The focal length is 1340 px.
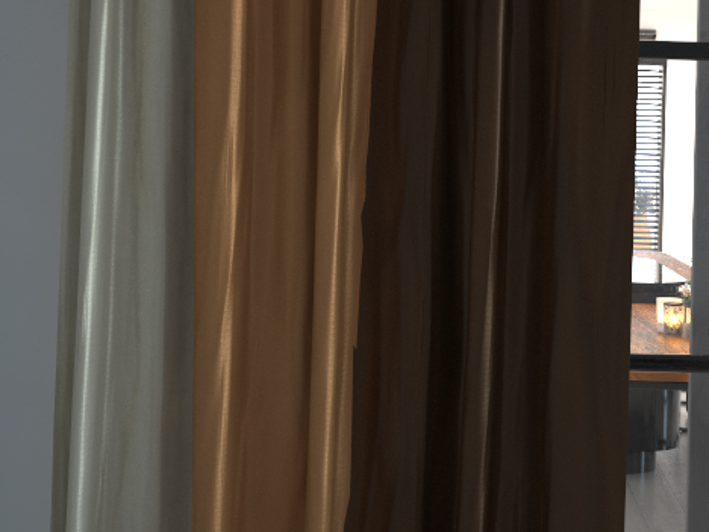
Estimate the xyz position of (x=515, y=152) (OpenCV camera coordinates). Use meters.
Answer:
(0.23, -0.16, 1.86)

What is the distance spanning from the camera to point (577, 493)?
5.93 feet

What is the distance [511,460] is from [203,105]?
0.65 m

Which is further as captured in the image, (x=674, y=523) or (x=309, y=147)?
(x=674, y=523)

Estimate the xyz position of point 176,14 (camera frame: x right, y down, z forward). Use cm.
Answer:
(-25, -36, 194)

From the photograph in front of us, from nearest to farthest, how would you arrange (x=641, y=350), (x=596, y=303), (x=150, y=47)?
(x=596, y=303) → (x=150, y=47) → (x=641, y=350)

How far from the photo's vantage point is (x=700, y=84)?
2.15m

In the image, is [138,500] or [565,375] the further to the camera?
[138,500]

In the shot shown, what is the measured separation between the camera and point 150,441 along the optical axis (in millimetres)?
1967

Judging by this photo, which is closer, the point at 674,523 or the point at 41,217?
the point at 41,217

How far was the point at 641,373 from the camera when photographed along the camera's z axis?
86.4 inches

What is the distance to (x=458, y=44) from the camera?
1.89 metres

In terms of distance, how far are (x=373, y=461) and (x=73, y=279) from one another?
0.50 m

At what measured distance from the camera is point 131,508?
6.50 feet

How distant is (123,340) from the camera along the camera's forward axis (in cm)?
197

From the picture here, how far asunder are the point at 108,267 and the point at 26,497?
378 millimetres

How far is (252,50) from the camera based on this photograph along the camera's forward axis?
1.92m

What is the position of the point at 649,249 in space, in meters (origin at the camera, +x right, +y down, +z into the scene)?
(0.48, -0.03, 2.18)

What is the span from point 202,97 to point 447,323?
47cm

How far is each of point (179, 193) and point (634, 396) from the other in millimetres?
811

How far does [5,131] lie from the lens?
203 centimetres

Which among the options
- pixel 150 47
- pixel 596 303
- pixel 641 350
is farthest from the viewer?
pixel 641 350

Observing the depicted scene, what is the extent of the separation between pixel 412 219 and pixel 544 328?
0.78ft
